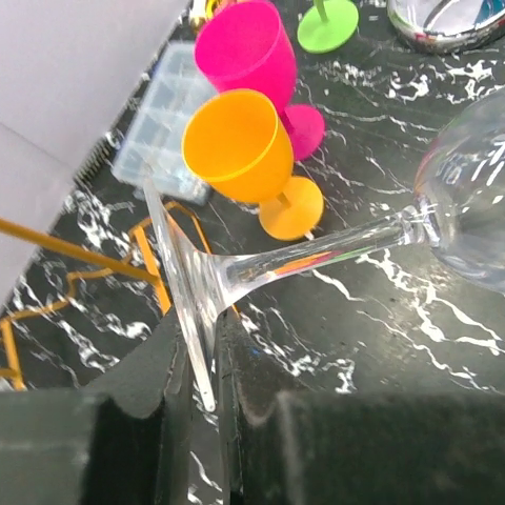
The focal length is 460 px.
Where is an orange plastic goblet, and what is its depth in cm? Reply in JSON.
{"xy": [237, 147], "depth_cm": 42.5}
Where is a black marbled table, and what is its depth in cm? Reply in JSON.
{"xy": [405, 358], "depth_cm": 41.6}
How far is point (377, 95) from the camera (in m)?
0.50
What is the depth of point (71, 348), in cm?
60.4
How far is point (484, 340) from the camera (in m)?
0.39
